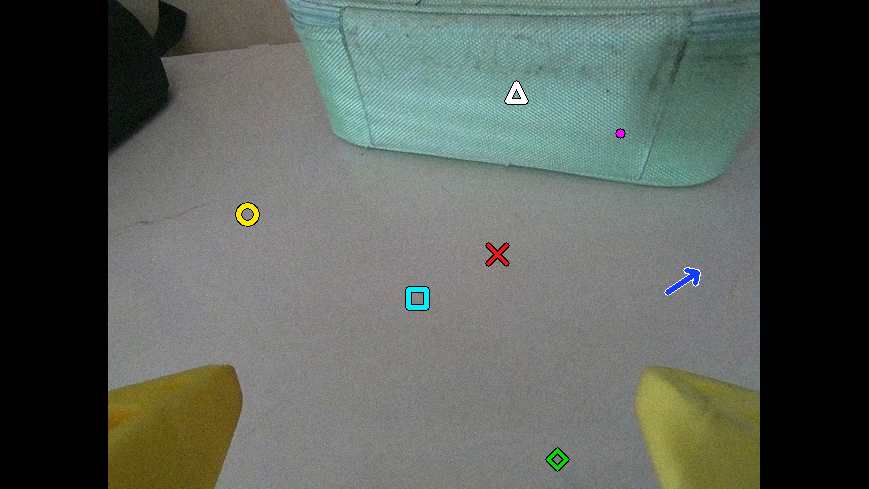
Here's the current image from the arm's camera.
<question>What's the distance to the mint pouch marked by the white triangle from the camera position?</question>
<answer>about 19.3 centimeters</answer>
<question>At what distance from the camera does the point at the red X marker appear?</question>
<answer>about 19.8 centimeters</answer>
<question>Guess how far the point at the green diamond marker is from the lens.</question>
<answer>about 14.0 centimeters</answer>
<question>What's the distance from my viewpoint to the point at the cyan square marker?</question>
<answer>about 18.8 centimeters</answer>
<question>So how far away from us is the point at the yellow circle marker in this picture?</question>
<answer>about 23.9 centimeters</answer>
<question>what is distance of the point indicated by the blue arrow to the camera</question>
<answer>about 18.0 centimeters</answer>
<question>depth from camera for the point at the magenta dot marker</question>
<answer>about 19.2 centimeters</answer>
